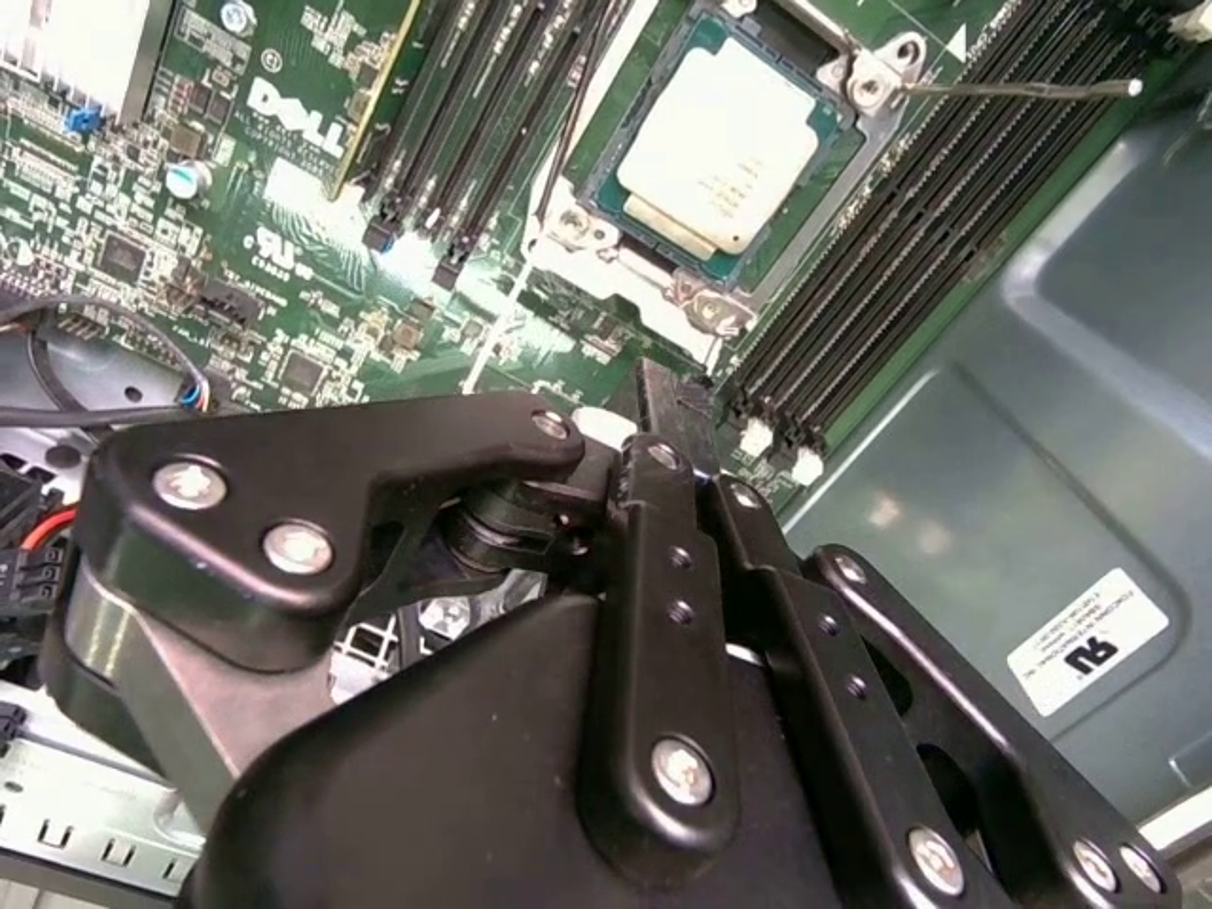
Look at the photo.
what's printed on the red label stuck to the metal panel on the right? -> the label on that panel is actually white, not red, and it has a ul-style mark with small upside-down text.
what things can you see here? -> there's a green circuit board with a cpu, black memory slots, some cables, a metal case and a black robot gripper.
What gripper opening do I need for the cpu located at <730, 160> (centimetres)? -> 4.2 cm
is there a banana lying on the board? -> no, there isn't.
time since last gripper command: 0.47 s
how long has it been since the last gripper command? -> it's been 0.47 s since the last gripper command.
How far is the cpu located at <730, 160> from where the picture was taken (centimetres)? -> 19.7 cm
